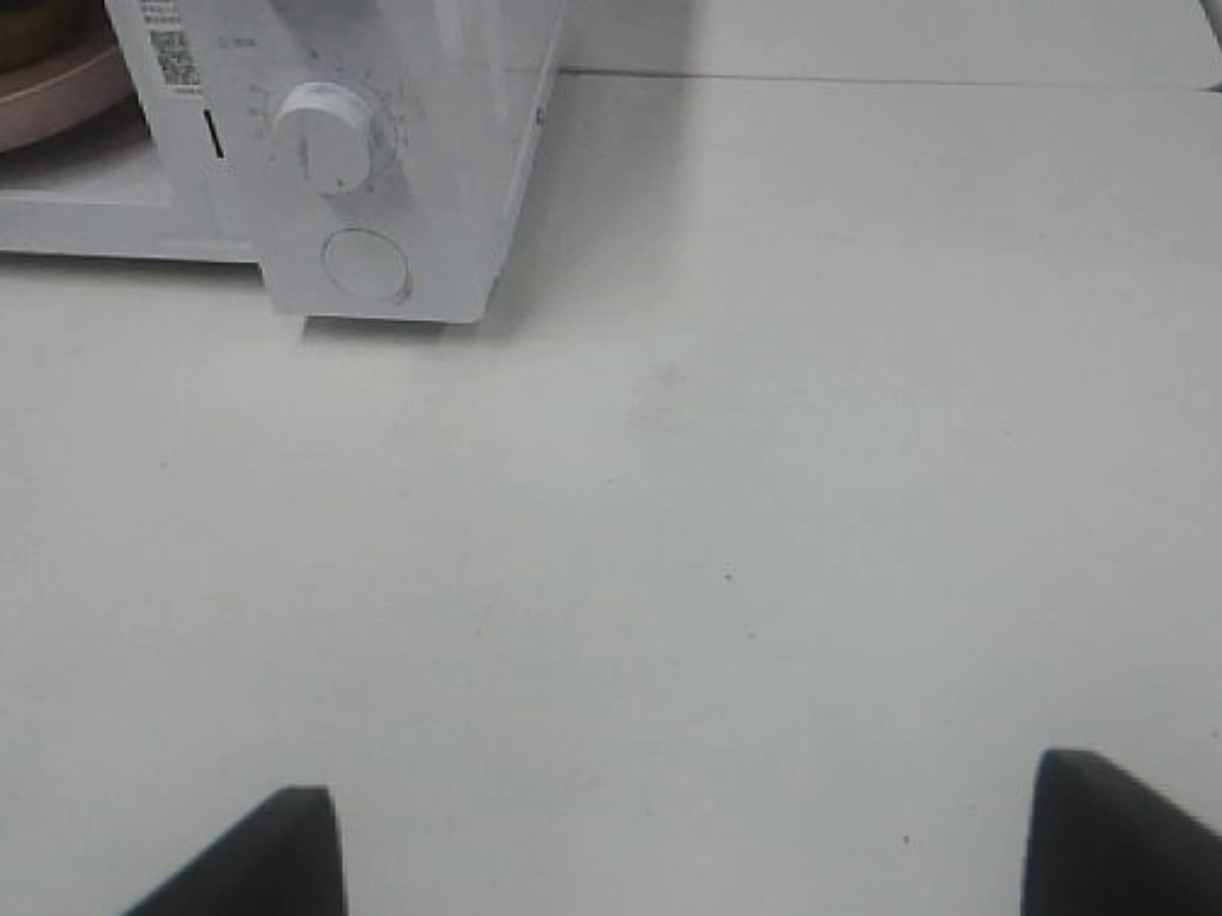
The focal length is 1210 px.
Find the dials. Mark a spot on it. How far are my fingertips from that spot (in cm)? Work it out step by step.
Where the fingertips would meet: at (668, 853), depth ≈ 12.0 cm
Dials: at (329, 134), depth ≈ 43.5 cm
Ahead = object depth - fingertip depth = 43.5 - 12.0 = 31.5 cm
Right of the fingertips ≈ -12.0 cm
Down from the fingertips ≈ -17.5 cm
Distance = √(ahead² + right² + down²) = √(31.5² + (-12.0)² + (-17.5)²) = 38.0 cm
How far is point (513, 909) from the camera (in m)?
0.364
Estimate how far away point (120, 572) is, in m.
0.445
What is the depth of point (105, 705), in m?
0.411
